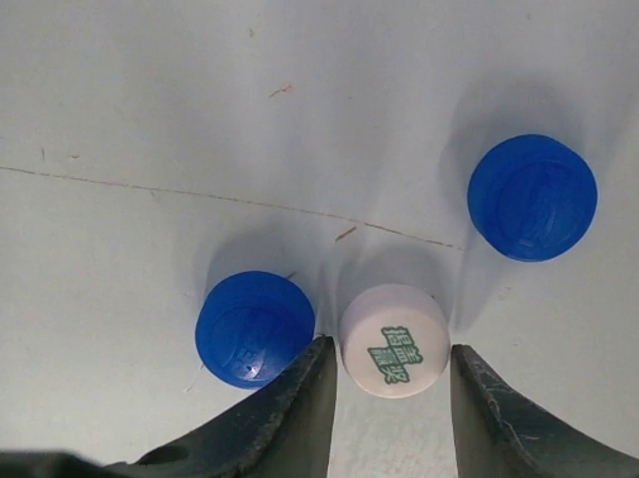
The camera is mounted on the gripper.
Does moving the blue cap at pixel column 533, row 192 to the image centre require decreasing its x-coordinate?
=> yes
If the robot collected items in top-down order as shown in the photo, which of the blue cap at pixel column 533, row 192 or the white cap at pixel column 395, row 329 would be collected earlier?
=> the blue cap
